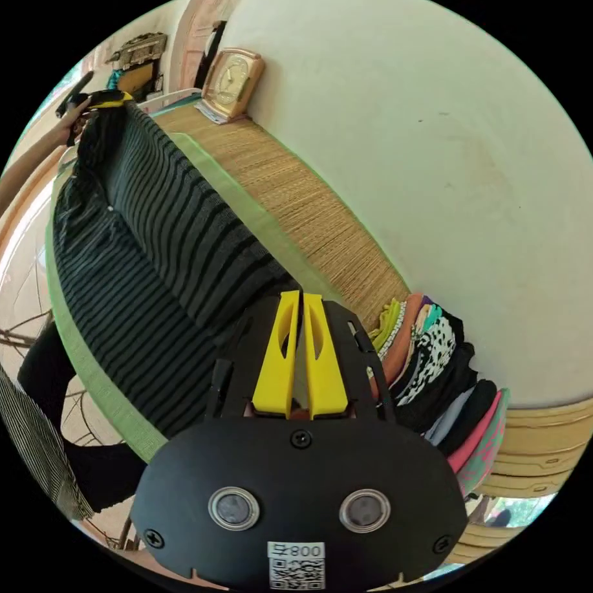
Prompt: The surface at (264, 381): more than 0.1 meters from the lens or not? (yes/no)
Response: No

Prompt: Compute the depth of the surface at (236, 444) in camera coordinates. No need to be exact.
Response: Around 0.04 meters

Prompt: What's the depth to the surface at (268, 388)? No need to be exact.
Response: Around 0.06 meters

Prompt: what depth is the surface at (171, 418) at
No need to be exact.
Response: Around 0.29 meters

